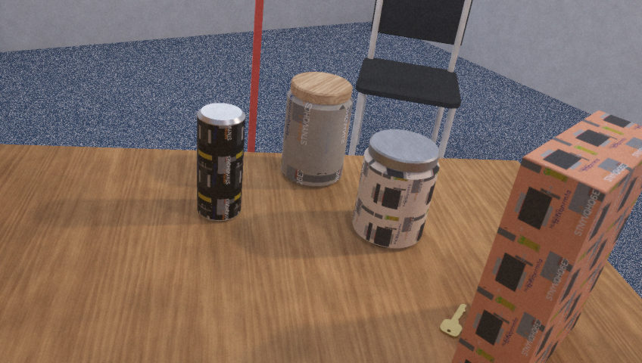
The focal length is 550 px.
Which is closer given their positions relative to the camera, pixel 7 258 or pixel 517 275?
pixel 517 275

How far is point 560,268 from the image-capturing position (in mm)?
400

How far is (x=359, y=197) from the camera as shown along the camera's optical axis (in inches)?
25.45

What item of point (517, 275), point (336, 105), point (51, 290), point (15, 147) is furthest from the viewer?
point (15, 147)

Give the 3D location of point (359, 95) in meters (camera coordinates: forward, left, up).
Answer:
(2.289, -0.162, 0.358)

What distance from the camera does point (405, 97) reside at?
2.25 m

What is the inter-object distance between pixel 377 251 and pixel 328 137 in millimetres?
162

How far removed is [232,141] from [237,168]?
39 mm

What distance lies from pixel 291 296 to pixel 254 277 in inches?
1.80

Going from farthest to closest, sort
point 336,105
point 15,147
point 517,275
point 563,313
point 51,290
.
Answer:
point 15,147 → point 336,105 → point 51,290 → point 563,313 → point 517,275

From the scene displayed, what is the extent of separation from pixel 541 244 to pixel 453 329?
0.18 m

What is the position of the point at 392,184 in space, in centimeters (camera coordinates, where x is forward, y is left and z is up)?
(60.0, -7.8, -0.3)

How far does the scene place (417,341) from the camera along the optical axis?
53.0 cm

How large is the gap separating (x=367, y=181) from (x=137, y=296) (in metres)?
0.27

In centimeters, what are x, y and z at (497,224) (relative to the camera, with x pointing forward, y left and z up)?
(72.2, -23.1, -5.7)

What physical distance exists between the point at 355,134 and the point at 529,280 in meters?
1.98

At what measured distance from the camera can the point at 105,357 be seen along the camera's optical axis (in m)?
0.47

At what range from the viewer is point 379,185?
609 millimetres

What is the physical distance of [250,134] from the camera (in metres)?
2.42

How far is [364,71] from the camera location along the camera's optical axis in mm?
2430

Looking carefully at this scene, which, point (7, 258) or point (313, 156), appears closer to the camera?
point (7, 258)

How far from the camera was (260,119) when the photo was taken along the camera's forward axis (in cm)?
295.3
